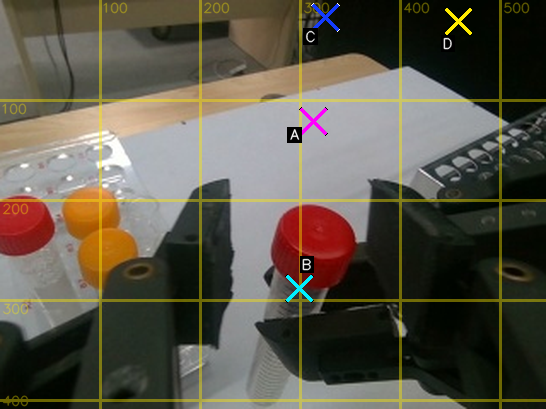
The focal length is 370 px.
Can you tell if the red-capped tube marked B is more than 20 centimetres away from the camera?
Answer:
no
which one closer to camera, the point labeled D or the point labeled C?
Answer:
The point labeled D.
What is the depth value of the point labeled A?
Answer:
Roughly 44.2 centimetres.
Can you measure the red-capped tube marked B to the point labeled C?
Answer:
That's roughly 153.0 centimetres.
